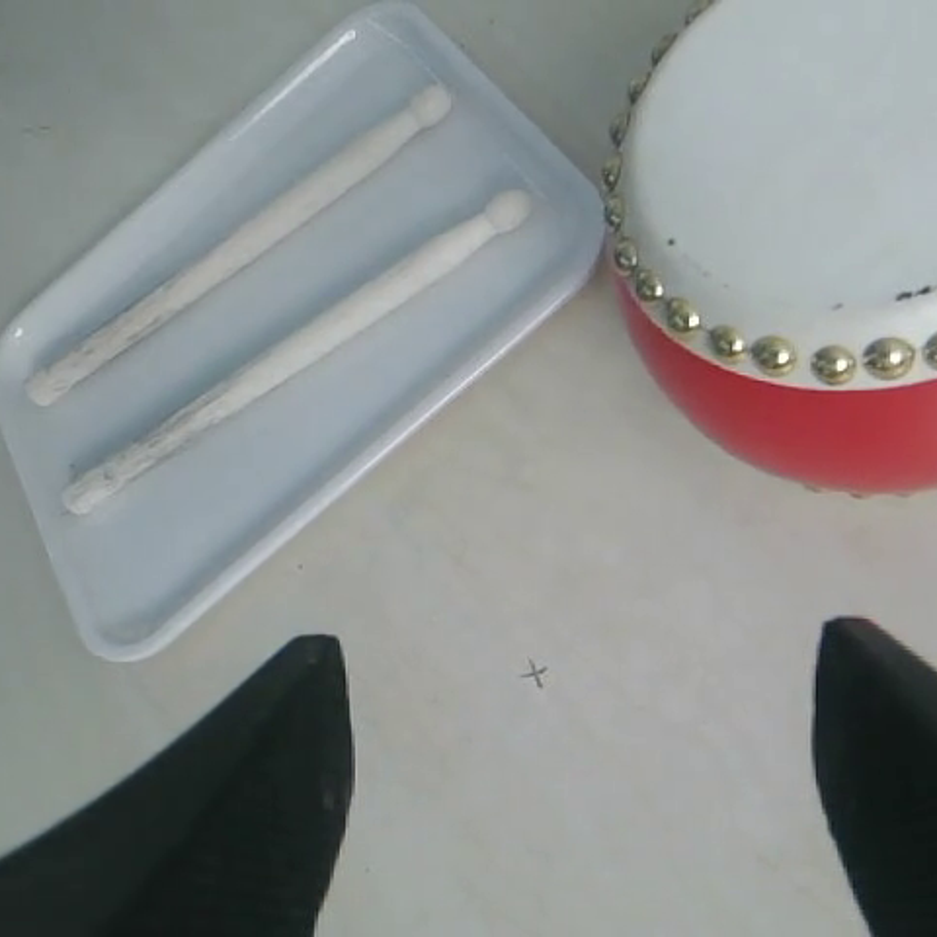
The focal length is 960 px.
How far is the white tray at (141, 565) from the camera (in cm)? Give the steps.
Physical size ≈ 26.1 cm
Edges: (37, 522), (514, 110)
Size in the image = √((514 − 37)² + (522 − 110)²) = 630 px
Distance = focal length × physical size / size in the image = 960 × 26.1 / 630 = 39.8 cm
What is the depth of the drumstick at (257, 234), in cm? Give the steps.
Physical size ≈ 22.8 cm
Edges: (32, 400), (448, 95)
Size in the image = √((448 − 32)² + (400 − 95)²) = 516 px
Distance = focal length × physical size / size in the image = 960 × 22.8 / 516 = 42.4 cm
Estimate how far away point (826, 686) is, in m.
0.11
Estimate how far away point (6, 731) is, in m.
0.38
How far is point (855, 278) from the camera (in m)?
0.20
